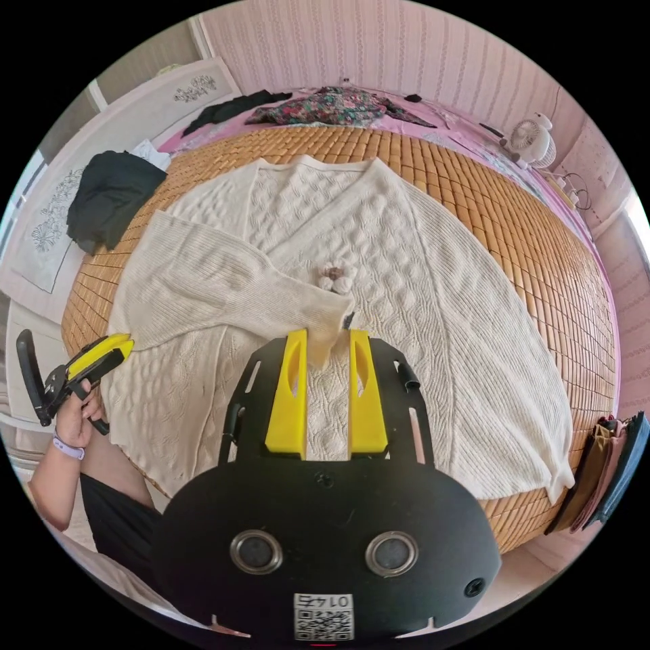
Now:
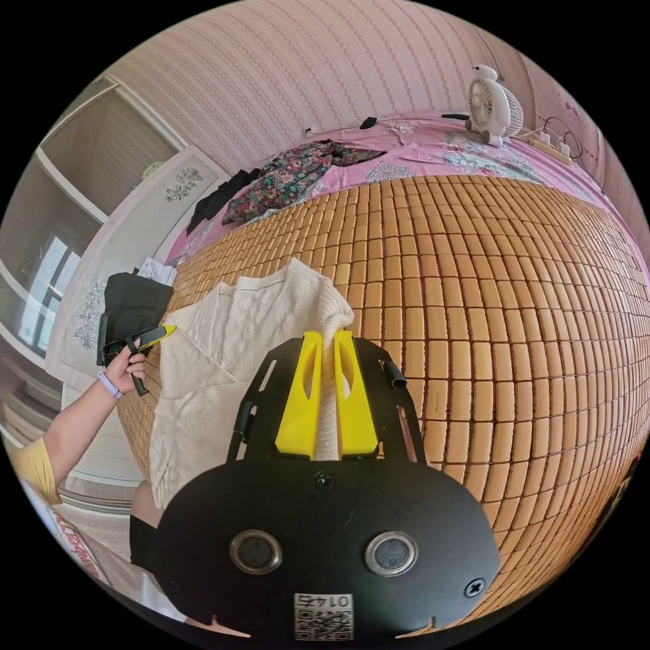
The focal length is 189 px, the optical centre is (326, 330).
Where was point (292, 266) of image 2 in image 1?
[376, 164]
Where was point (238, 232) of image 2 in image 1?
[275, 130]
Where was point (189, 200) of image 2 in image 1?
[196, 104]
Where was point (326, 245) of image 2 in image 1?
[400, 164]
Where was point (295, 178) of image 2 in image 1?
[356, 108]
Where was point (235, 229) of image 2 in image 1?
[269, 128]
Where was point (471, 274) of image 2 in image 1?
[506, 228]
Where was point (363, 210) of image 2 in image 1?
[428, 156]
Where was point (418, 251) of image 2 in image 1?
[473, 200]
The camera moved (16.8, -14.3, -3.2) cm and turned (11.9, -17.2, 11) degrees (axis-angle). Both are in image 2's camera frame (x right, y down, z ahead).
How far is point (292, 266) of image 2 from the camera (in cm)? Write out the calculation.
In image 1: (376, 164)
Lens distortion: too large to triangulate
Estimated depth ≈ 30.2 cm
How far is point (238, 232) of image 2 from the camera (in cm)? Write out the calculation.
In image 1: (275, 130)
Lens distortion: too large to triangulate
Estimated depth ≈ 53.6 cm
